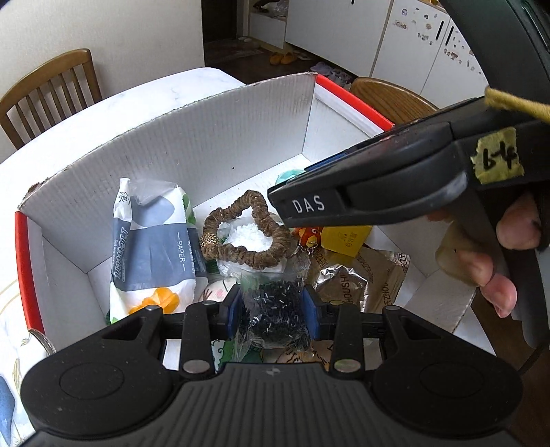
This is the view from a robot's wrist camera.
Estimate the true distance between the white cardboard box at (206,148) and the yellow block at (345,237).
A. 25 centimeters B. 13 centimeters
B.
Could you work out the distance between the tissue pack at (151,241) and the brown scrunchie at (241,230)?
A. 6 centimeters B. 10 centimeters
A.
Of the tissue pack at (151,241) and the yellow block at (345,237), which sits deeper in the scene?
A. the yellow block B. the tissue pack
A.
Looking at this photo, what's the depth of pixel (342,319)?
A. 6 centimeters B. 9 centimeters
B.
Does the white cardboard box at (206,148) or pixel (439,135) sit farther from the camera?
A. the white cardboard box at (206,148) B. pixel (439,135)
A.
